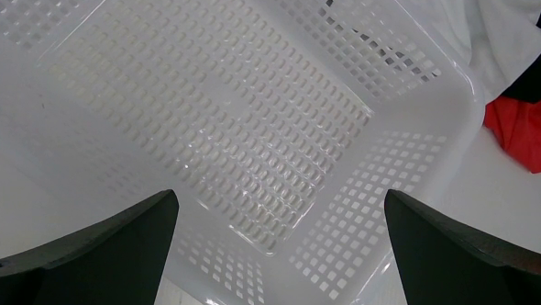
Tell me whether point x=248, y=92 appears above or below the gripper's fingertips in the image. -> above
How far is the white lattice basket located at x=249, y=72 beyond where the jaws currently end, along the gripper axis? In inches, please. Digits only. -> 7.7
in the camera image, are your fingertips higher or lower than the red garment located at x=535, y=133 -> lower
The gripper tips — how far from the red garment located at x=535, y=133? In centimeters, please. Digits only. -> 37.7
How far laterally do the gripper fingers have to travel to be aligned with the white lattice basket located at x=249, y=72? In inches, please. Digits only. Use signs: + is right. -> -1.2
